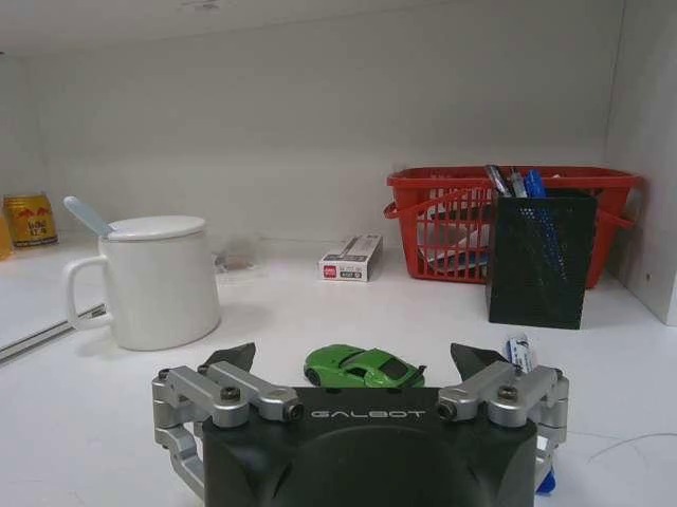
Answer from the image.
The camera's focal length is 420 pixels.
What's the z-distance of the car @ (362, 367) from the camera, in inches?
about 10.0 inches

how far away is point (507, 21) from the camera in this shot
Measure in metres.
about 0.515 metres

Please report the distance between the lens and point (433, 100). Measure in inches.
about 22.4 inches

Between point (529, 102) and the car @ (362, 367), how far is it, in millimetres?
about 454 millimetres

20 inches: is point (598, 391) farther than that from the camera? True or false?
false

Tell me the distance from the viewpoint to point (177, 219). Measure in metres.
about 0.360 metres

